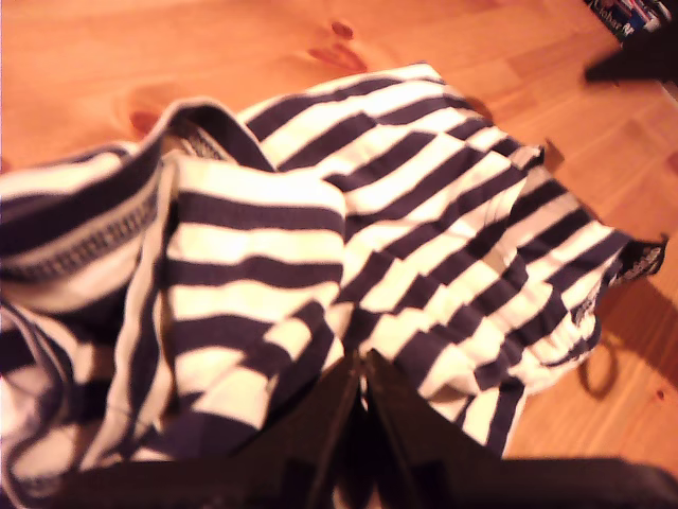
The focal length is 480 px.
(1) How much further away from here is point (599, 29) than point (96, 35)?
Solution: 25.6 cm
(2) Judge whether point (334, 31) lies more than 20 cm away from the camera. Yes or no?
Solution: Yes
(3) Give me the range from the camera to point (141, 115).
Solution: 22.5 cm
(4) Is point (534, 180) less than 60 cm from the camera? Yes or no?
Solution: Yes
